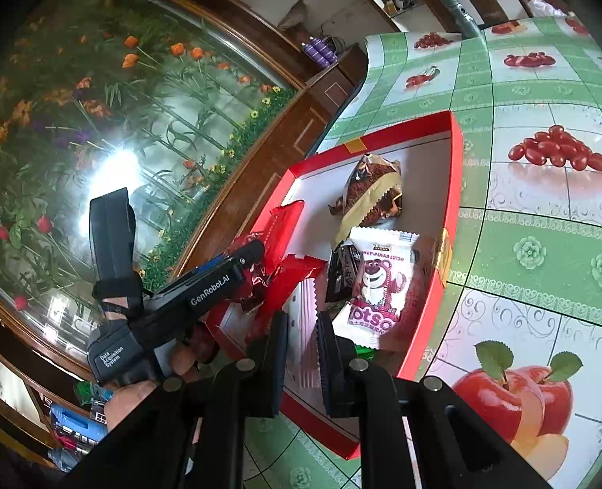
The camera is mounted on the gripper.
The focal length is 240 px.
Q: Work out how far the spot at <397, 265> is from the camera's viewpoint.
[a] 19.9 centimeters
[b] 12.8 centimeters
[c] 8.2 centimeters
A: b
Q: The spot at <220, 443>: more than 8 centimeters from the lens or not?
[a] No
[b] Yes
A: a
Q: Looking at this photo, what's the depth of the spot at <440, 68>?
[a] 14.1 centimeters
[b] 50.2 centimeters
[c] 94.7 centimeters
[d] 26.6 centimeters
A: d
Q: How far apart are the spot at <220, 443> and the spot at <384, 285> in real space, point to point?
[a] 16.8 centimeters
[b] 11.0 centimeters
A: b
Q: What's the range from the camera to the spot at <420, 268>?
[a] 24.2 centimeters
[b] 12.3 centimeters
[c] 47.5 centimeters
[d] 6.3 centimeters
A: b
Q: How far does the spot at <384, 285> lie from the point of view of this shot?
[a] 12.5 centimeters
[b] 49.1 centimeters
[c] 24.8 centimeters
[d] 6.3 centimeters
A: a
